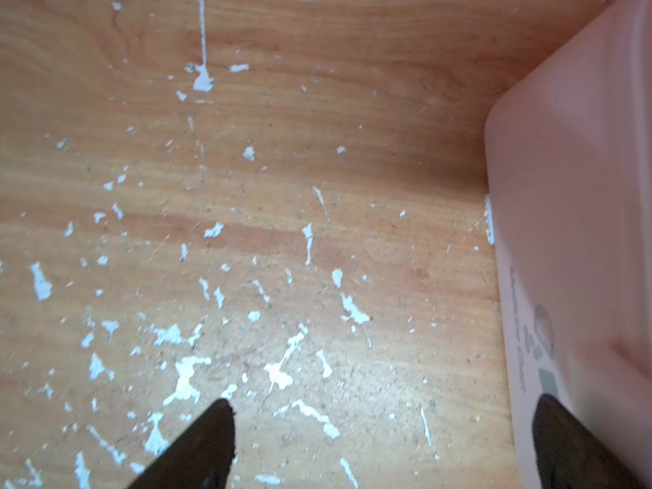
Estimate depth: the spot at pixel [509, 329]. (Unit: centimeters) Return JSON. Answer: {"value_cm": 17.7}
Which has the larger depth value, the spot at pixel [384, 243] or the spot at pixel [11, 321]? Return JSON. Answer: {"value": "spot at pixel [11, 321]"}
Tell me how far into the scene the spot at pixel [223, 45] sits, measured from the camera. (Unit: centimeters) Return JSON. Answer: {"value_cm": 20.0}
